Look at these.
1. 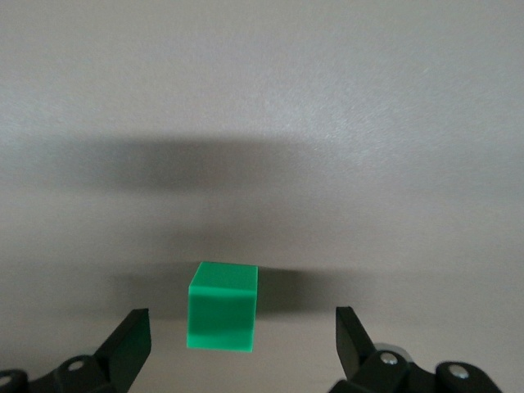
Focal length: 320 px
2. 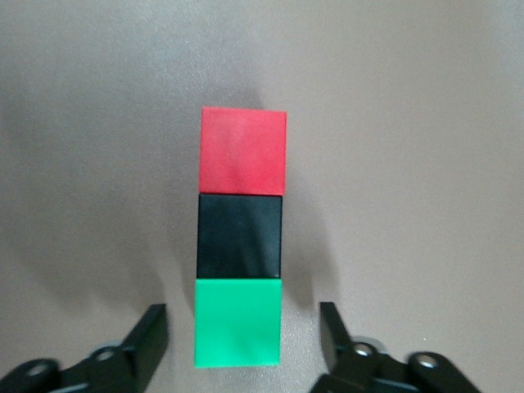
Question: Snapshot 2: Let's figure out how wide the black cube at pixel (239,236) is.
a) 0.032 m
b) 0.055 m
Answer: a

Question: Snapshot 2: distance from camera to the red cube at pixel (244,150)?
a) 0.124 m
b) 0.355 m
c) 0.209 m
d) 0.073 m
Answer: a

